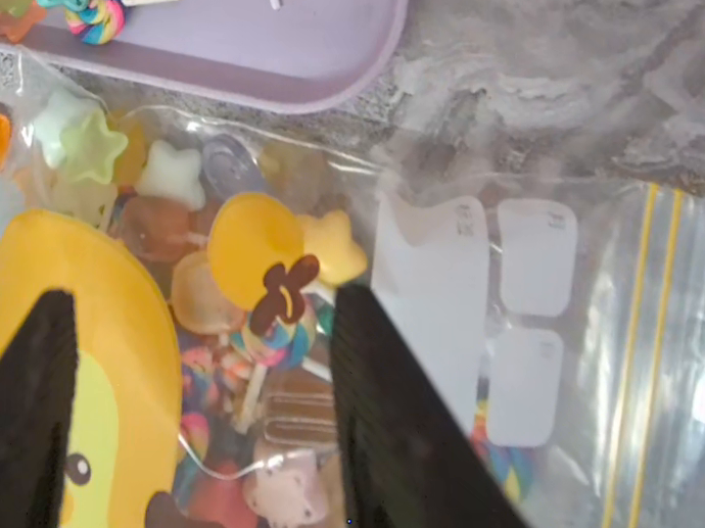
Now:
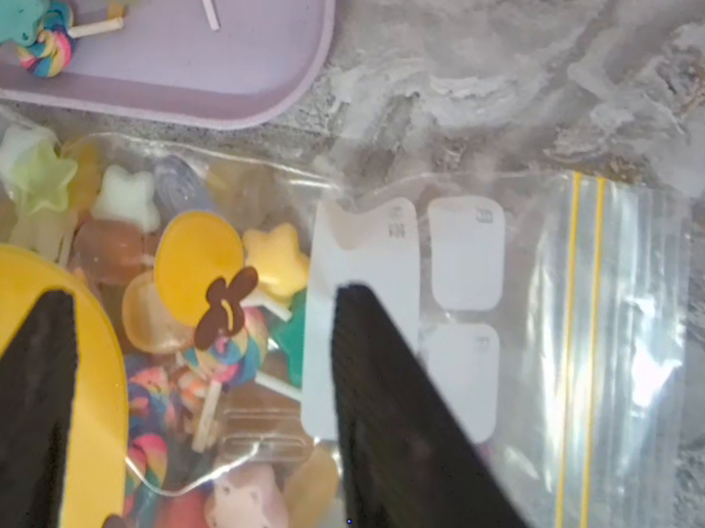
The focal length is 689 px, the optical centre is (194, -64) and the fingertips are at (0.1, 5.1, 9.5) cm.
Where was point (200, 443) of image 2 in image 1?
[243, 424]
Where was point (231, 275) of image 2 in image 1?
[291, 261]
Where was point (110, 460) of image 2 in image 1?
[162, 436]
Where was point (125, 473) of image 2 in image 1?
[177, 449]
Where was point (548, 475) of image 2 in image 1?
[597, 481]
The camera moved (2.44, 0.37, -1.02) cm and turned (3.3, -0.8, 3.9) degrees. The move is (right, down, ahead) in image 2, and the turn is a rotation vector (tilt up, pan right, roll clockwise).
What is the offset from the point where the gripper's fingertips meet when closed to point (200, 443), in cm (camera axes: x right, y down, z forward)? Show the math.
In image 1: (243, 424)
Lens distortion: small
Without the rotation = (243, 424) rotated by (-3.3, 0.8, -3.9) degrees = (291, 482)
Parallax in x = 291 - 200 = 91 px
Pixels from centre = 291 - 194 = 97 px
Depth = (focal length × move right - pixels from centre × move ahead) / parallax = (689 × 2.44 - 97 × (-1.02)) / 91 = (1681.16 - (-98.94)) / 91 = 1780.1 / 91 = 19.6 cm
Right of the camera ≈ 0.2 cm
Down from the camera ≈ 13.5 cm
Offset = (right, down, depth) - fingertips = (0.2, 13.5, 19.6) - (0.1, 5.1, 9.5) = (0.1, 8.4, 10.1) cm
If I closed now, would that point be between the fingertips? no
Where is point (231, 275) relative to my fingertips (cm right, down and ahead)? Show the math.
In image 1: (291, 261)
Lens distortion: small
Without the rotation = (291, 261) rotated by (-3.3, 0.8, -3.9) degrees = (328, 304)
Parallax in x = 328 - 231 = 97 px
Pixels from centre = 328 - 194 = 134 px
Depth = (focal length × move right - pixels from centre × move ahead) / parallax = (689 × 2.44 - 134 × (-1.02)) / 97 = (1681.16 - (-136.68)) / 97 = 1817.84 / 97 = 18.7 cm
Right of the camera ≈ 1.0 cm
Down from the camera ≈ 8.6 cm
Offset = (right, down, depth) - fingertips = (1.0, 8.6, 18.7) - (0.1, 5.1, 9.5) = (0.9, 3.5, 9.2) cm
If I closed now, would that point be between the fingertips? no
